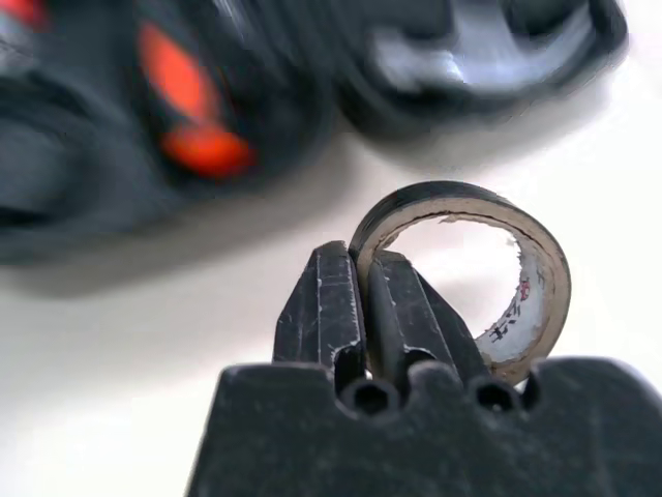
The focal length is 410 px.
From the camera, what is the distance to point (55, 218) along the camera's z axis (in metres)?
0.130

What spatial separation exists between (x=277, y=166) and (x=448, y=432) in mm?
116

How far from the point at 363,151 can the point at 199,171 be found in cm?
6.7

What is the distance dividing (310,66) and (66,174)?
97mm

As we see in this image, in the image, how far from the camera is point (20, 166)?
13.6cm

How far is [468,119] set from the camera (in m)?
0.165

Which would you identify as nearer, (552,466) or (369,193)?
(552,466)

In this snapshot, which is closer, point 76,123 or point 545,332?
point 545,332

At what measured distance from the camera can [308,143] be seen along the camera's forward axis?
0.504 feet

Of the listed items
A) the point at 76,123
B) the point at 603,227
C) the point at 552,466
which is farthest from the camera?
the point at 603,227

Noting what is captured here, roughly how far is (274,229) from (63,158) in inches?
3.01

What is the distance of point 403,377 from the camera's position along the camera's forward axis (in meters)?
0.063

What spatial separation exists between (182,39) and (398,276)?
131 mm

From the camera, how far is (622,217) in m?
0.178

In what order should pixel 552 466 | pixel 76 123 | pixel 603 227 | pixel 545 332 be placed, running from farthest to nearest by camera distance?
pixel 603 227 > pixel 76 123 > pixel 545 332 > pixel 552 466

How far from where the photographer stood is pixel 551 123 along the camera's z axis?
7.36 inches

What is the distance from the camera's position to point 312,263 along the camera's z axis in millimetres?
91

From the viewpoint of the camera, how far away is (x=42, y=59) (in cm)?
14.8

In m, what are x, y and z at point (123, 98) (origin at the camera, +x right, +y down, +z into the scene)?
(-0.072, -0.053, 0.145)

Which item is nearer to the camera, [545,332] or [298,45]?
[545,332]

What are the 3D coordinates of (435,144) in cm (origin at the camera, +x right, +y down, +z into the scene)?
(4.7, -4.3, 17.3)

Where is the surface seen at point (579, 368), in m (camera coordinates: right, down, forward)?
(0.038, 0.018, 0.061)

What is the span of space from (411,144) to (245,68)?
0.073 meters
